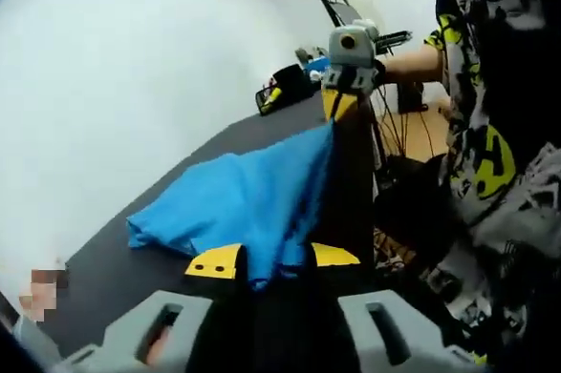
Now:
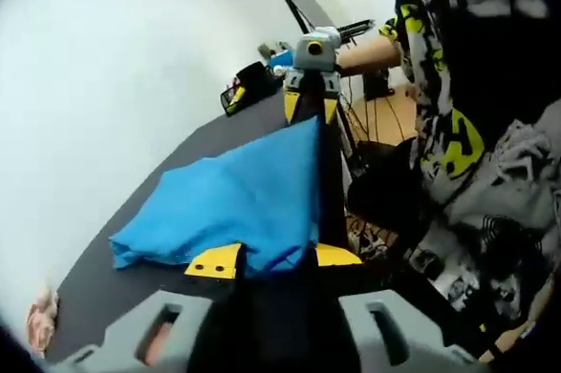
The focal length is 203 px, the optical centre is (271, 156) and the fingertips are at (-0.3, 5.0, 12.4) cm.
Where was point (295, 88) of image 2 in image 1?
[333, 85]
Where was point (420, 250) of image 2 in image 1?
[438, 270]
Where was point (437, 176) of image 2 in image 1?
[466, 195]
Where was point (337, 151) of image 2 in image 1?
[366, 160]
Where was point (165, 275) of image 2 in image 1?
[175, 261]
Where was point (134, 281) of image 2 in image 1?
[144, 262]
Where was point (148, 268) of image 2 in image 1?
[159, 252]
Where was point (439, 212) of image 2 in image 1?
[463, 233]
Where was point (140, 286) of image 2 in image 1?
[149, 268]
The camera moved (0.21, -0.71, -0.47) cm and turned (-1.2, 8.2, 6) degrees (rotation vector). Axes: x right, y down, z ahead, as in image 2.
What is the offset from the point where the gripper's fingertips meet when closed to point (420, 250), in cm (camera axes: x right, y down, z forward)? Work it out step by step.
Match in image 1: (438, 270)
Lens distortion: too large to triangulate
Estimated depth ≈ 21.2 cm
Right of the camera ≈ 21.7 cm
Down from the camera ≈ 13.7 cm
From the fingertips = (right, down, depth) - fingertips = (21.7, 13.7, 21.2) - (-0.3, 5.0, 12.4) = (22.0, 8.7, 8.8) cm
Between the fingers? no
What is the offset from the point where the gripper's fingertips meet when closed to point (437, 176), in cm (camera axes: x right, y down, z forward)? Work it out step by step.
Match in image 1: (466, 195)
Lens distortion: too large to triangulate
Estimated depth ≈ 21.2 cm
Right of the camera ≈ 23.2 cm
Down from the camera ≈ 2.8 cm
From the fingertips = (right, down, depth) - fingertips = (23.2, 2.8, 21.2) - (-0.3, 5.0, 12.4) = (23.5, -2.2, 8.8) cm
Between the fingers? no
